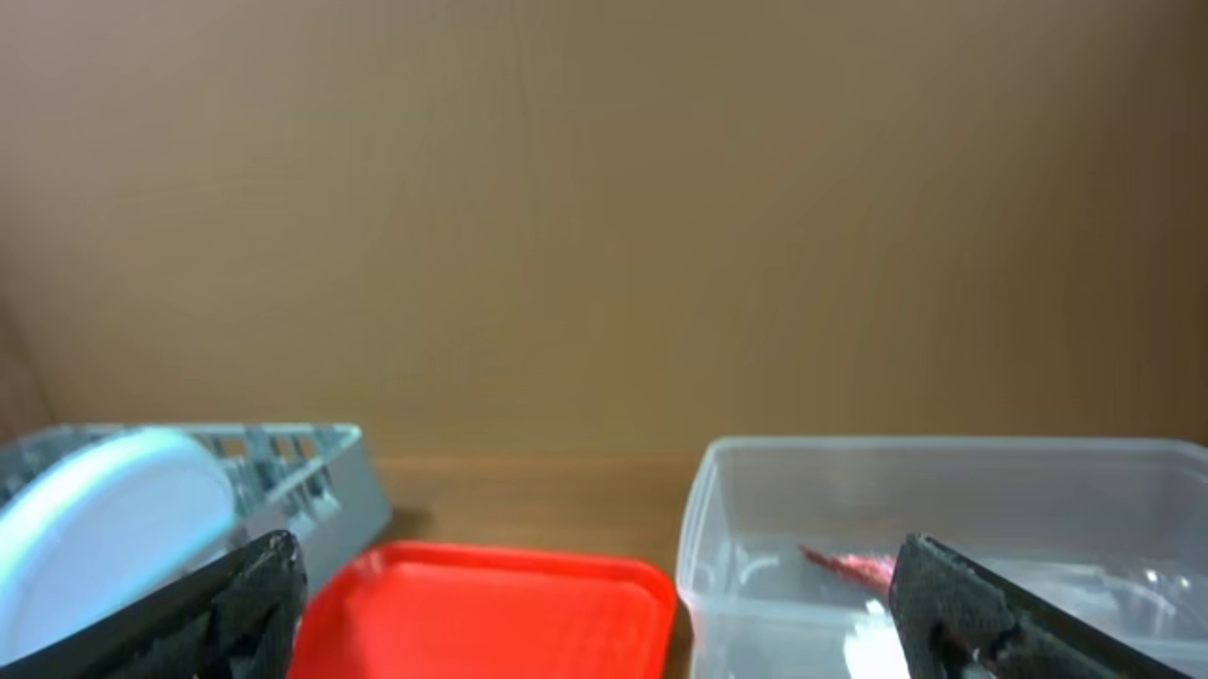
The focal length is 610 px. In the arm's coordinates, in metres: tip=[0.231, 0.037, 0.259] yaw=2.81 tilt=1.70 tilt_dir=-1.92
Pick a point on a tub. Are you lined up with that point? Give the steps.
Tub: at (852, 510)
Going straight down, the gripper lands: below the picture
Gap right in the picture ≈ 0.162 m
Gap up in the picture ≈ 0.323 m
Picture right, in the arm's axes = (cos(yaw), sin(yaw)) = (cos(2.81), sin(2.81)) = (-0.946, 0.326)
Picture up, in the arm's axes = (-sin(yaw), cos(yaw)) = (-0.326, -0.946)
Move = gap right * picture right + gap up * picture up = 0.162 * (-0.946, 0.326) + 0.323 * (-0.326, -0.946) = (-0.259, -0.253) m
New position = tip + move = (0.231, 0.037) + (-0.259, -0.253) = (-0.028, -0.216) m
Distance to move = sqrt((-0.259)^2 + (-0.253)^2) = 0.362 m
Lined up (within 0.02 m)? 0.362 >= 0.02, so no
